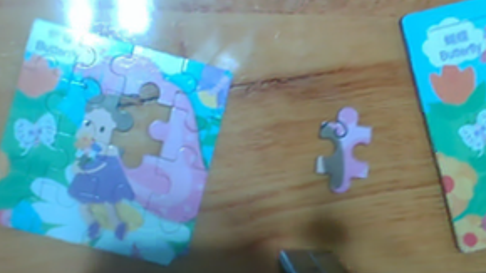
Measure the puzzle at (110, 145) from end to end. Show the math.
Physical span ≈ 12.1 cm
Endpoints: (8, 119), (209, 171)
Apparent span = √((209 − 8)² + (171 − 119)²) = 208 px
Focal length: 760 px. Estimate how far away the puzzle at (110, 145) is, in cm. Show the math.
Depth = focal length × physical span ÷ apparent span = 760 × 12.1 ÷ 208 = 44.2 cm
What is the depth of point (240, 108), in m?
0.452
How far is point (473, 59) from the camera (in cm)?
46.3
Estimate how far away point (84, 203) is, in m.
0.441
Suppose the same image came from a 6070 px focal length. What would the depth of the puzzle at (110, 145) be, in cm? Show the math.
Depth = focal length × physical span ÷ apparent span = 6070 × 12.1 ÷ 208 = 353.1 cm
